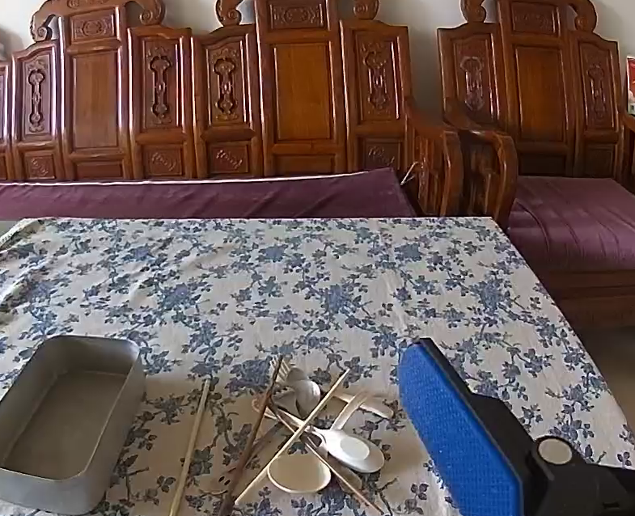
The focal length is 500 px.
how far the surface at 92,477 from the surface at 294,311
[A] 21.1 inches [B] 14.6 inches
B
how far away is the surface at 294,311 from the camera in this shot
[A] 40.1 inches [B] 18.0 inches [C] 26.8 inches [D] 59.9 inches
C
More than 10 inches between the camera and the surface at 248,350?
[A] Yes [B] No
A
Depth of the surface at 10,116 from the viewer?
[A] 60.3 inches [B] 27.7 inches
A
In this picture, how far from the camera is the surface at 520,341?
[A] 24.0 inches [B] 11.0 inches [C] 2.3 inches [D] 5.0 inches
A
